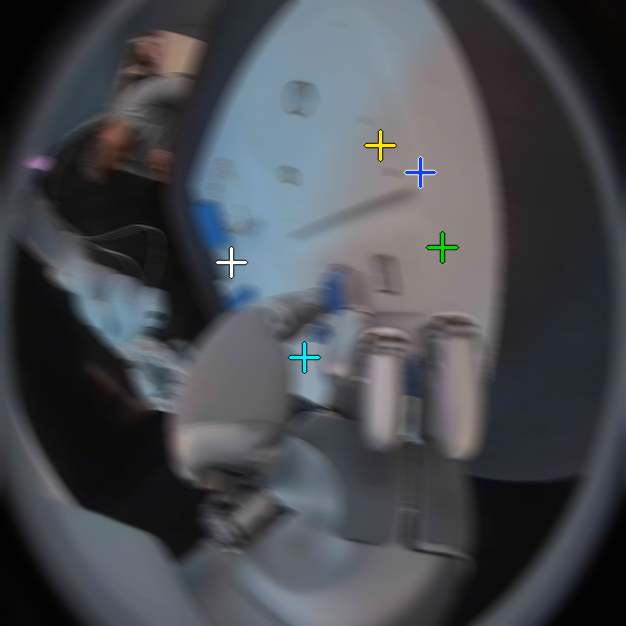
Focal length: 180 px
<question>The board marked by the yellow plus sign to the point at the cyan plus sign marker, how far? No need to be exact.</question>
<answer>That's roughly 9 in.</answer>
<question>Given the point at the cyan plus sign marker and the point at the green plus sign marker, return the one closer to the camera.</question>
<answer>The point at the green plus sign marker, it seems.</answer>
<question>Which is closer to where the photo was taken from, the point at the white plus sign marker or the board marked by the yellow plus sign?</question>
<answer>The board marked by the yellow plus sign is closest.</answer>
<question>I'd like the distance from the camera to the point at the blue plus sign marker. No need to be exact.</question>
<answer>Somewhere near 3 in.</answer>
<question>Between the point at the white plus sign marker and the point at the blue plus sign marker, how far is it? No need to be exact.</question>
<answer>About 12 in, straight-line.</answer>
